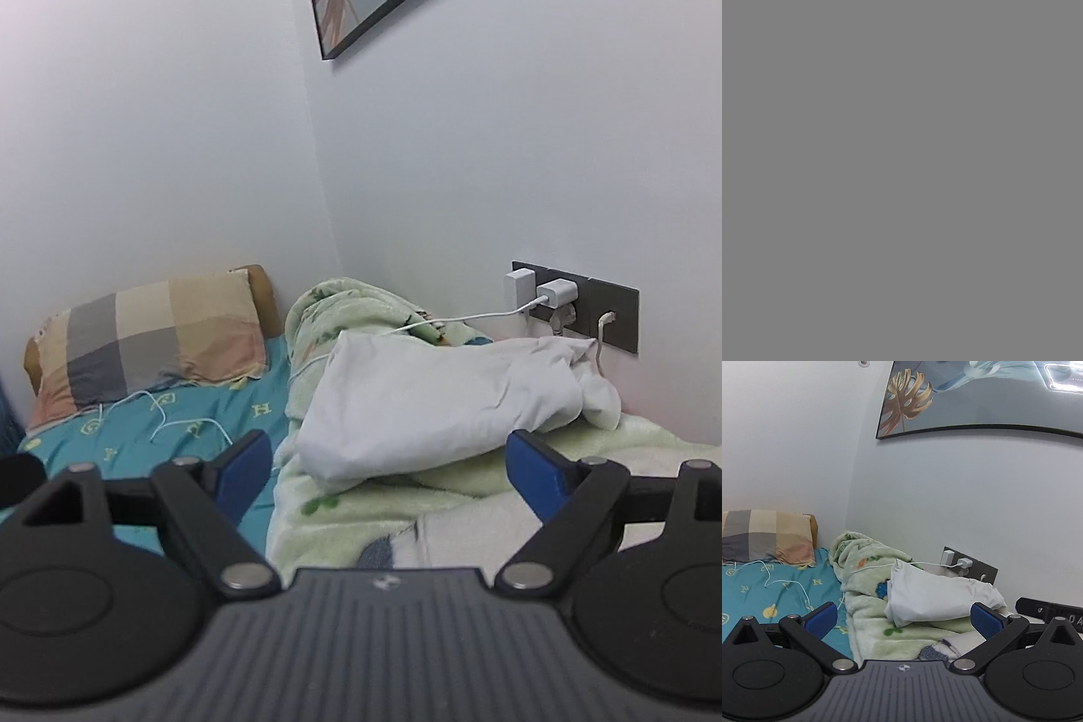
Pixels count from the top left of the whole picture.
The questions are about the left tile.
The estimated depth of the surface at (200,170) from the camera is 139.2 cm.
Between the surface at (333,179) and the surface at (388,251), the nearer to the camera turns out to be the surface at (388,251).
The surface at (296,219) has a depth from the camera of 154.0 cm.
